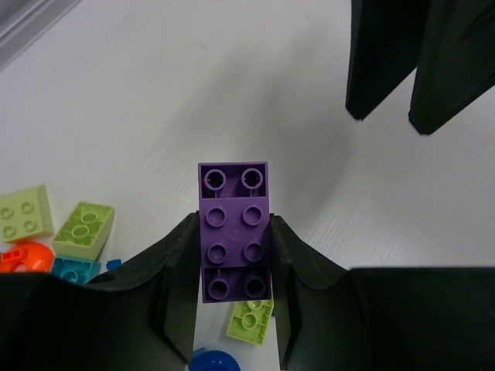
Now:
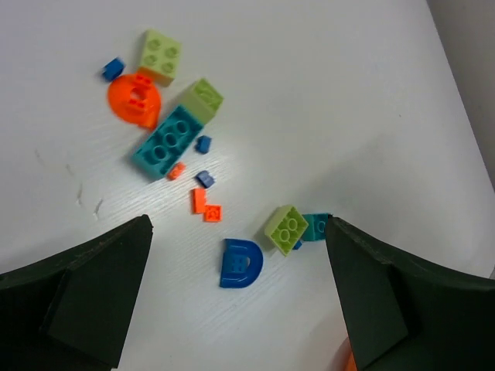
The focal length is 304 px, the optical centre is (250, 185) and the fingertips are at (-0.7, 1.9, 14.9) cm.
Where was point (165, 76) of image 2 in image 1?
[31, 235]
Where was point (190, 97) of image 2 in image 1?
[60, 245]
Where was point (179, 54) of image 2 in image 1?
[34, 202]
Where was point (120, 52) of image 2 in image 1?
out of view
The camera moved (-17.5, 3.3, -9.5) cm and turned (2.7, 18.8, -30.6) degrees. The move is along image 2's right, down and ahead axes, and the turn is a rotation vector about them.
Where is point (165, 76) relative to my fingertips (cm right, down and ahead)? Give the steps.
Same point in image 1: (31, 235)
Lens distortion: small
Corrected for the turn = (31, 235) rotated by (-2.7, -18.8, 30.6) degrees = (-169, 72)
Shift in x = -169 - 165 = -334 px
Pixels from centre = -169 - 250 = -419 px
Depth = (focal length * move right - pixels from centre * move ahead) / shift = (304 * (-17.5) - (-419) * (-9.5)) / (-334) = (-5320 - 3980.5) / (-334) = -9300.5 / (-334) = 27.8 cm
Right of the camera: about -7.9 cm
Down from the camera: about -10.1 cm
From the fingertips = (right, down, depth) - fingertips = (-7.9, -10.1, 27.8) - (-0.7, 1.9, 14.9) = (-7.2, -12.0, 12.9) cm
Between the fingers? no
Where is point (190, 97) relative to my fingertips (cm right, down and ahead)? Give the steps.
Same point in image 1: (60, 245)
Lens distortion: small
Corrected for the turn = (60, 245) rotated by (-2.7, -18.8, 30.6) degrees = (-130, 108)
Shift in x = -130 - 190 = -320 px
Pixels from centre = -130 - 250 = -380 px
Depth = (focal length * move right - pixels from centre * move ahead) / shift = (304 * (-17.5) - (-380) * (-9.5)) / (-320) = (-5320 - 3610) / (-320) = -8930 / (-320) = 27.9 cm
Right of the camera = (x - centre x) * depth / focal length = (190 - 250) * 27.9 / 304 = -5.5 cm
Down from the camera = (y - centre y) * depth / focal length = (97 - 185) * 27.9 / 304 = -8.1 cm
From the fingertips = (right, down, depth) - fingertips = (-5.5, -8.1, 27.9) - (-0.7, 1.9, 14.9) = (-4.8, -10.0, 13.0) cm
Between the fingers? no
